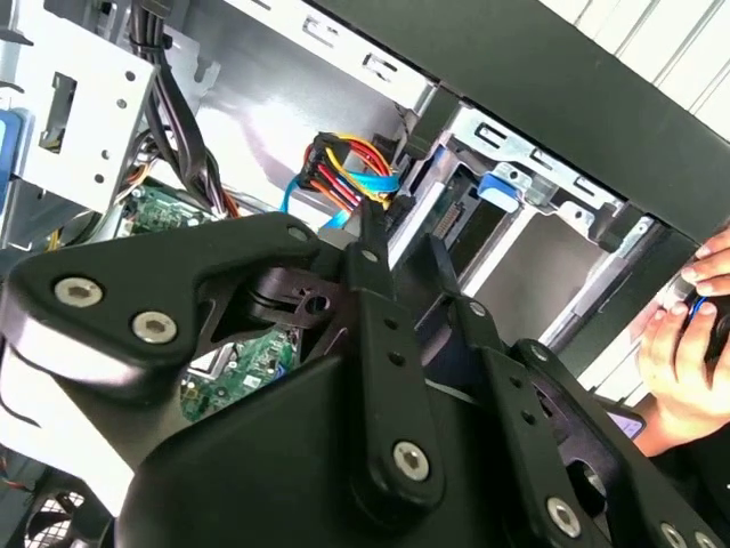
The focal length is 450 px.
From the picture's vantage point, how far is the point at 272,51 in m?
0.30

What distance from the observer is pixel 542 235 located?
275 mm

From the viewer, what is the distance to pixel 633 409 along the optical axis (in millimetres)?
469

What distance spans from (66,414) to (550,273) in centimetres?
24.1

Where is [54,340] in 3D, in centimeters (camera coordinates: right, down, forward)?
(-4.4, 1.0, 6.3)

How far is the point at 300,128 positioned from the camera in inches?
12.58

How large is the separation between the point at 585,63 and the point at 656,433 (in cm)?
46.8

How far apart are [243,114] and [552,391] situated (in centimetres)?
27.7

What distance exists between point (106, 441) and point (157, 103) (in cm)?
17.8

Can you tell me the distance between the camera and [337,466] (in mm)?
68

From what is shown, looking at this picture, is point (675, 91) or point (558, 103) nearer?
point (558, 103)

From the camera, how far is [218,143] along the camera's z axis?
0.32 metres

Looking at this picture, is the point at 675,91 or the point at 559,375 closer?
the point at 559,375

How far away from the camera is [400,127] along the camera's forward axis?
321mm

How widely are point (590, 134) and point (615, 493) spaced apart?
4.79 inches

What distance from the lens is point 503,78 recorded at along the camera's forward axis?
151 mm

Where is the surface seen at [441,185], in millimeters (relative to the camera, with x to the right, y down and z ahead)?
(33, -36, 194)

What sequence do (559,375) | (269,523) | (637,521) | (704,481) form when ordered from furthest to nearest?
(704,481), (559,375), (637,521), (269,523)

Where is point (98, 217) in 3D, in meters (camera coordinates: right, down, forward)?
(-0.190, -0.038, 0.321)

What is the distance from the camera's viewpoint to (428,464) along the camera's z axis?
67mm

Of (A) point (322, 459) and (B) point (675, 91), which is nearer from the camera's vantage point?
(A) point (322, 459)

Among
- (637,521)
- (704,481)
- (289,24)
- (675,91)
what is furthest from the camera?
(704,481)

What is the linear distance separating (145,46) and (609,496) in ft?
0.67
